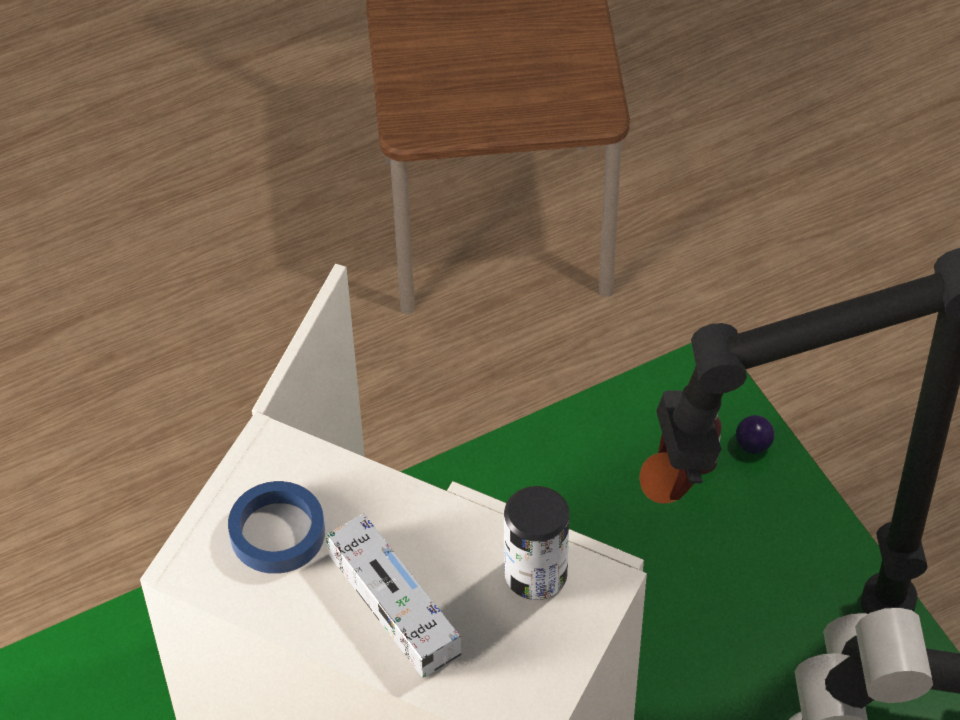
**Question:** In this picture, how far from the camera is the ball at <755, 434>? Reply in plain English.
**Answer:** About 324 centimetres.

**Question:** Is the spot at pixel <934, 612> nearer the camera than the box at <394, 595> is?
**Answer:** nope

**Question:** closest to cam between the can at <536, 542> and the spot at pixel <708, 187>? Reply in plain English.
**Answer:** The can at <536, 542> is in front.

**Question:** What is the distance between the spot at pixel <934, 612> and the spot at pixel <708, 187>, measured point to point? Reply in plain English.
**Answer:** Roughly 103 centimetres in a straight line.

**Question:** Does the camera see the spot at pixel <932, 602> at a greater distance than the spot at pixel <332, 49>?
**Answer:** nope

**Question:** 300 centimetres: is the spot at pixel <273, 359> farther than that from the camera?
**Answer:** yep

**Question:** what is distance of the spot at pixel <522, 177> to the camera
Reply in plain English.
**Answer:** 443 centimetres.

